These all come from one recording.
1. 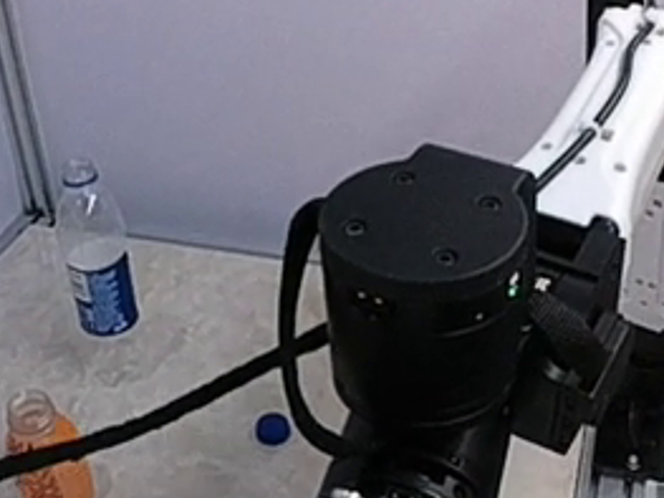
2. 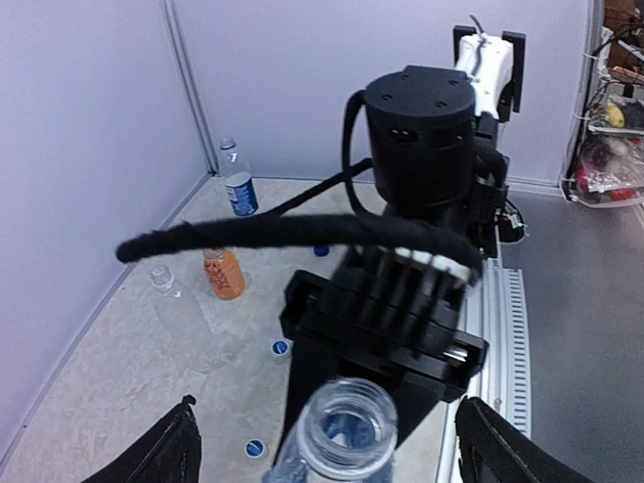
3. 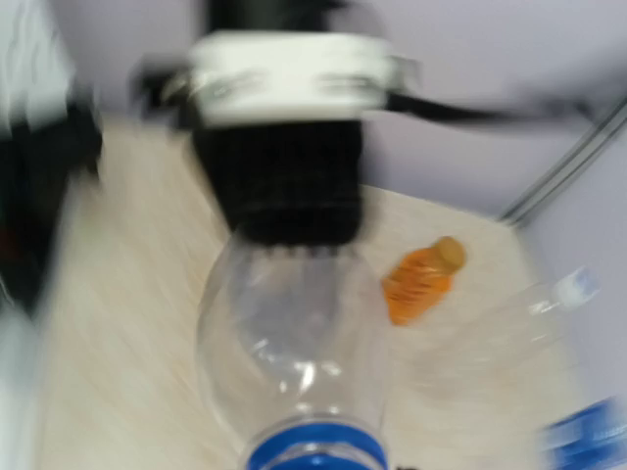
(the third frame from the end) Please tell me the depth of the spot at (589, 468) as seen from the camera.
Roughly 74.2 centimeters
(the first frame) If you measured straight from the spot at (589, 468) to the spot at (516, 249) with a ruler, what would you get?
Roughly 57.3 centimeters
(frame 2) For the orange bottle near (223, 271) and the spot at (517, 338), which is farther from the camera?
The orange bottle near (223, 271)
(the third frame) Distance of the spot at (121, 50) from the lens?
Roughly 53.9 centimeters
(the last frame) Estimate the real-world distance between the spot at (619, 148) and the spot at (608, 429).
Roughly 51.3 centimeters
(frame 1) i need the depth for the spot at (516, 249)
Roughly 23.0 centimeters
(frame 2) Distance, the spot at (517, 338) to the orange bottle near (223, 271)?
Roughly 51.6 centimeters
